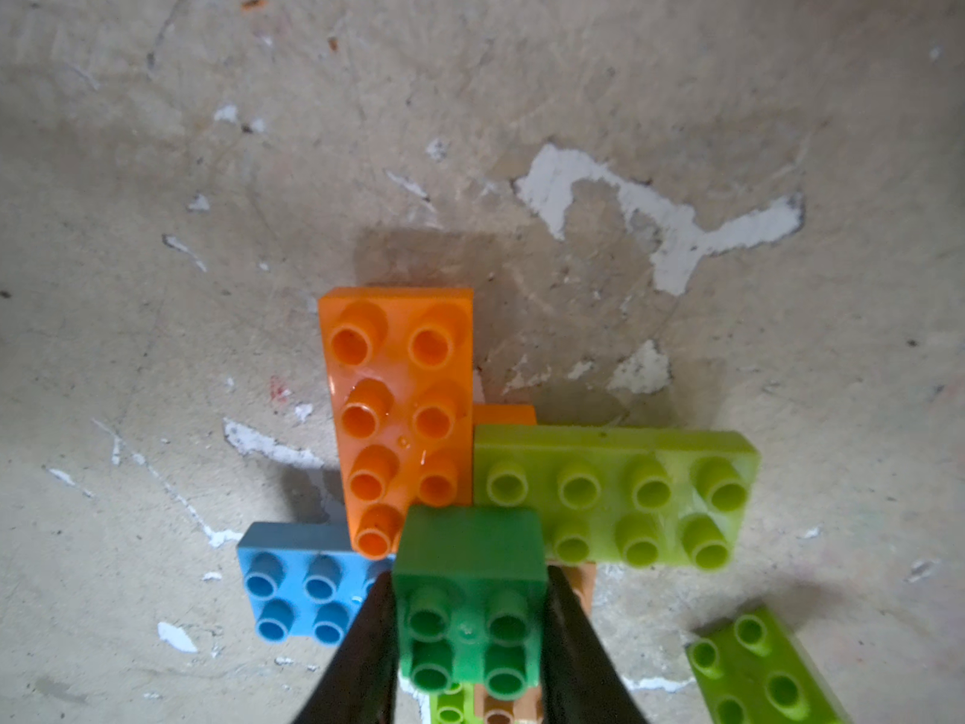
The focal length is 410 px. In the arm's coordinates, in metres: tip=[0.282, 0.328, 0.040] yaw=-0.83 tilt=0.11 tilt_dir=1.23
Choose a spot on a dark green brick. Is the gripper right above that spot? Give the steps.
Dark green brick: at (470, 546)
Spot straight below the gripper: (465, 592)
Offset right in the image: about 0.001 m
Offset up in the image: about 0.017 m
Image right, in the arm's axes = (cos(yaw), sin(yaw)) = (cos(-0.83), sin(-0.83)) = (0.675, -0.738)
Image up, in the arm's axes = (-sin(yaw), cos(yaw)) = (0.738, 0.675)
Move = offset right * image right + offset up * image up = 0.001 * (0.675, -0.738) + 0.017 * (0.738, 0.675) = (0.013, 0.011) m
New position = tip + move = (0.282, 0.328) + (0.013, 0.011) = (0.295, 0.339) m
Distance to move = sqrt(0.013^2 + 0.011^2) = 0.017 m
Lined up (within 0.02 m)? 0.017 < 0.02, so yes
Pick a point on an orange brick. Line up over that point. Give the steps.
Orange brick: at (398, 400)
Spot straight below the gripper: (465, 592)
Offset right in the image: about -0.015 m
Offset up in the image: about 0.042 m
Image right, in the arm's axes = (cos(yaw), sin(yaw)) = (cos(-0.83), sin(-0.83)) = (0.675, -0.738)
Image up, in the arm's axes = (-sin(yaw), cos(yaw)) = (0.738, 0.675)
Move = offset right * image right + offset up * image up = -0.015 * (0.675, -0.738) + 0.042 * (0.738, 0.675) = (0.021, 0.039) m
New position = tip + move = (0.282, 0.328) + (0.021, 0.039) = (0.303, 0.367) m
Distance to move = sqrt(0.021^2 + 0.039^2) = 0.044 m
Lined up already (within 0.02 m)? 0.044 >= 0.02, so no
